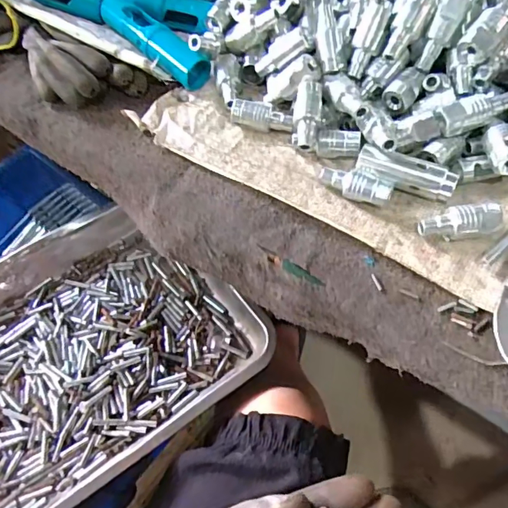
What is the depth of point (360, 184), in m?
0.33
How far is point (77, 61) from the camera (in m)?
0.40
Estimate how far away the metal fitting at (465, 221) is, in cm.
31.3
